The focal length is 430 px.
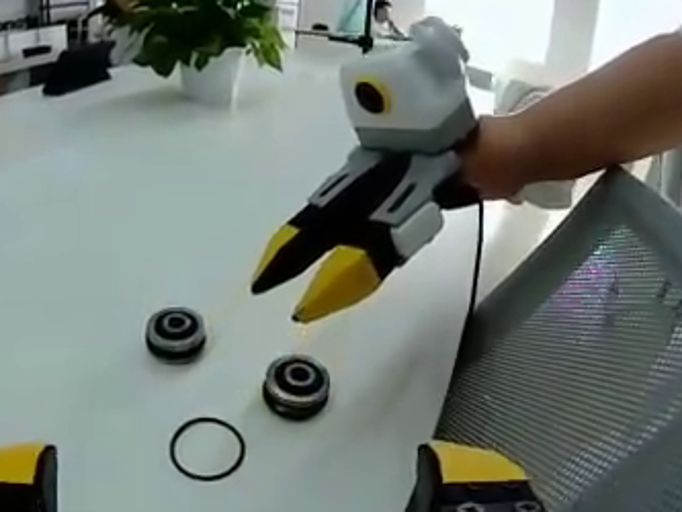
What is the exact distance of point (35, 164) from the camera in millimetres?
507

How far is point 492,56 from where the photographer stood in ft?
15.47

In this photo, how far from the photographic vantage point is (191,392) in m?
0.26

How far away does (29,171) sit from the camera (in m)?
0.48

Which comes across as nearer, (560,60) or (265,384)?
(265,384)

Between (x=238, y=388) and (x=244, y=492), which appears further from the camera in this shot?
(x=238, y=388)

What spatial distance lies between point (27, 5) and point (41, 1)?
11.4 cm

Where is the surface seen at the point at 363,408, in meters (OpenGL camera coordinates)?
(0.018, -0.101, -0.277)

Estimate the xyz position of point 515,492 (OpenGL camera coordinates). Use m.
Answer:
(0.043, -0.054, -0.084)

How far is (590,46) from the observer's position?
4237mm

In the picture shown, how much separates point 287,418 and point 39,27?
2.96 m

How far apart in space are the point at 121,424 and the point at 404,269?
29.6cm

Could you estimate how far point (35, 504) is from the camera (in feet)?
0.21

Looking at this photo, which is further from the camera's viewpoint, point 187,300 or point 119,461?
point 187,300

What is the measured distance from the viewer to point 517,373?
29.7cm

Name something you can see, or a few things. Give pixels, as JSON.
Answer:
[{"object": "ring", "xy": [207, 447]}]

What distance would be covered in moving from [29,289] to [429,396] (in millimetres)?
334

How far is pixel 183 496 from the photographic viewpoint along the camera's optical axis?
19.7 centimetres
